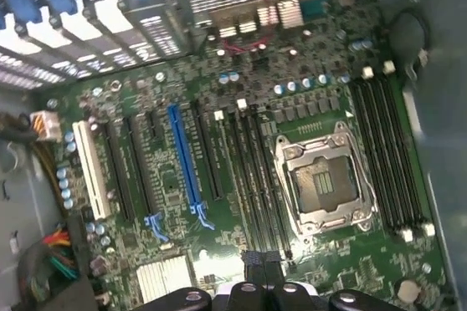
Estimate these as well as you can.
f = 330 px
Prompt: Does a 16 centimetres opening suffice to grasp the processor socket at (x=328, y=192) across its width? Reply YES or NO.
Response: YES

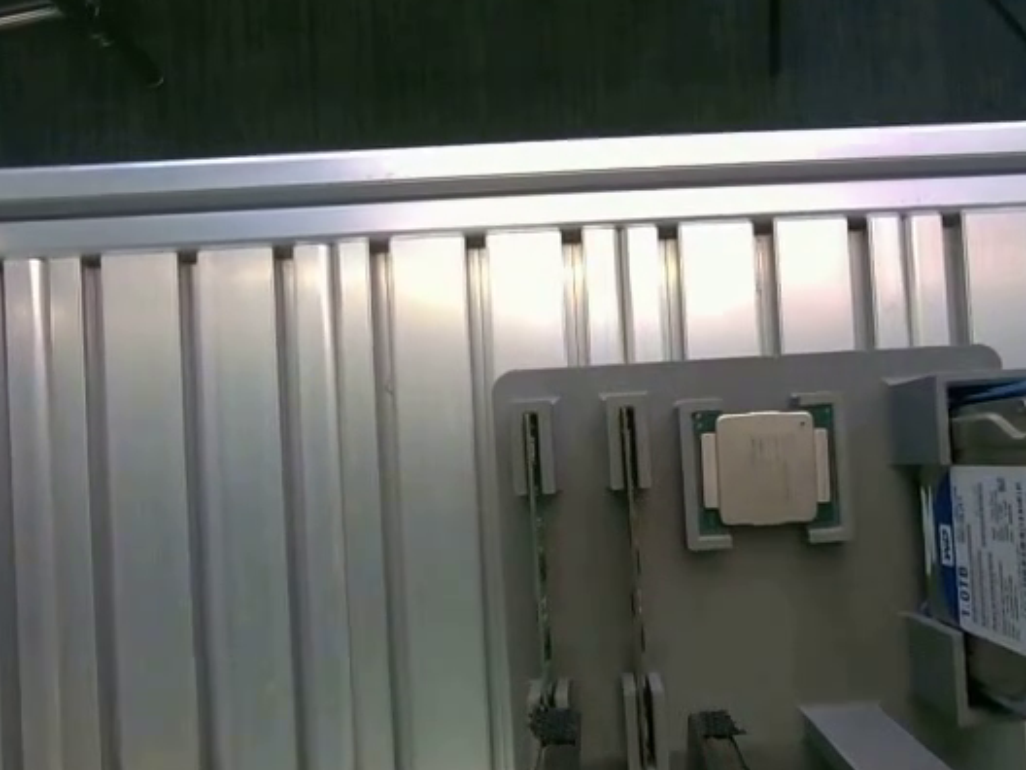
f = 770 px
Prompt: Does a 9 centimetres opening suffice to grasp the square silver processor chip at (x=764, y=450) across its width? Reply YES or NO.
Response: YES

